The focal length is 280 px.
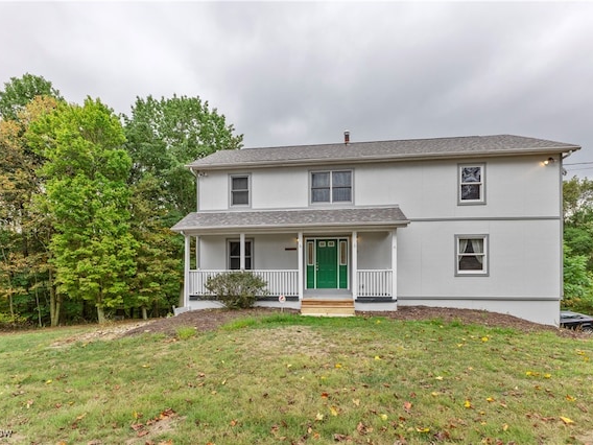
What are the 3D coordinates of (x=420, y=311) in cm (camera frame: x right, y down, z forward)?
(403, 292, 924)

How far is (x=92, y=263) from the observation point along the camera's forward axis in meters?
11.8

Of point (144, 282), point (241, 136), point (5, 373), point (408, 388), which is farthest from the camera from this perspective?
point (241, 136)

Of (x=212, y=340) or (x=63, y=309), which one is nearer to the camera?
(x=212, y=340)

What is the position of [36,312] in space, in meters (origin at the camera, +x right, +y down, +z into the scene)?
(-13.53, 4.69, 14.04)

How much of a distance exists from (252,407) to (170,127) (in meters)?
18.4

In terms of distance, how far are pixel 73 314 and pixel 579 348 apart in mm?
20441

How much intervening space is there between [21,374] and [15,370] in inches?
17.3

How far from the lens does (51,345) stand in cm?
680

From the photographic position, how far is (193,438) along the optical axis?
9.38 ft

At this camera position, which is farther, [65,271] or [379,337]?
[65,271]

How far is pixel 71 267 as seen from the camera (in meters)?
11.9

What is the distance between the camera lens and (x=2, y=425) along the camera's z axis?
10.5 ft

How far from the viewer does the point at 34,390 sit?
4.13 metres

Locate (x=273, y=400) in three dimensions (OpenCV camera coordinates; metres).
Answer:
(-0.31, 2.32, 3.62)

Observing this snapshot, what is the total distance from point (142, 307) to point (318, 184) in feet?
40.2

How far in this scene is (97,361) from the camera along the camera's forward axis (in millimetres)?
5357

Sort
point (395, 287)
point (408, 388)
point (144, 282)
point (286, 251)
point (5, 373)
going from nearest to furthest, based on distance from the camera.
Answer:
point (408, 388) < point (5, 373) < point (395, 287) < point (286, 251) < point (144, 282)

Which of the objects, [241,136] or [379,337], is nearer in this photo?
[379,337]

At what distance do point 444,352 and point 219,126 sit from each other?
1920 centimetres

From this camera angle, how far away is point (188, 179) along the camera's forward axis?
16416mm

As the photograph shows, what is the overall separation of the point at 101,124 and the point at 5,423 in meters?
12.8

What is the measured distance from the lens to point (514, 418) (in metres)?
3.24
